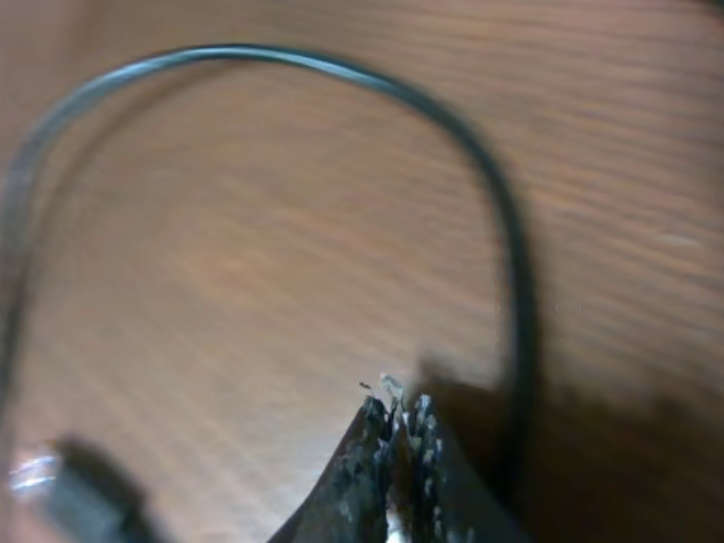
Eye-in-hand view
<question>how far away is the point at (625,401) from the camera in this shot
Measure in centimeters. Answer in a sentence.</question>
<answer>The camera is separated from the point at (625,401) by 8.6 cm.</answer>
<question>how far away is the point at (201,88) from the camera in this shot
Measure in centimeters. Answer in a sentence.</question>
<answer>The camera is separated from the point at (201,88) by 16.5 cm.</answer>
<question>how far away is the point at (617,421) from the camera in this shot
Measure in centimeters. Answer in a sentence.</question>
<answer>The camera is separated from the point at (617,421) by 8.6 cm.</answer>
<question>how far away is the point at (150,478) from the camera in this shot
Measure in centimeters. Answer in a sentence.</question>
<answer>The camera is separated from the point at (150,478) by 12.7 cm.</answer>
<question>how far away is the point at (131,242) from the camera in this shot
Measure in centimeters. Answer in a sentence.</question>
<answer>The camera is separated from the point at (131,242) by 15.6 cm.</answer>
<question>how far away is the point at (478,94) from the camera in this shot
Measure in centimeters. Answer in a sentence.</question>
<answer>The camera is separated from the point at (478,94) by 11.8 cm.</answer>
